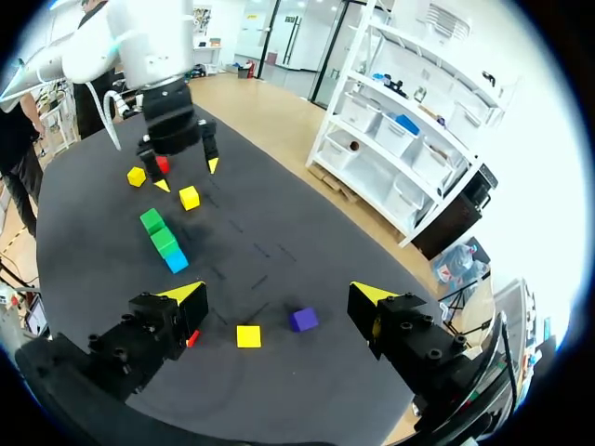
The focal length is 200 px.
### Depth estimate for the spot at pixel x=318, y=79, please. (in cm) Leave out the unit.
276.1

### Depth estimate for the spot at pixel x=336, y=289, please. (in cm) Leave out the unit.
32.6

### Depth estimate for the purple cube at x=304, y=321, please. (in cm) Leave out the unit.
24.9

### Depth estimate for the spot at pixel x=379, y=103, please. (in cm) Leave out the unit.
135.8

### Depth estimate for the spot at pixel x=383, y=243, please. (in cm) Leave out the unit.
144.4

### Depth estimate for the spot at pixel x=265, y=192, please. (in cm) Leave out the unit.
42.9

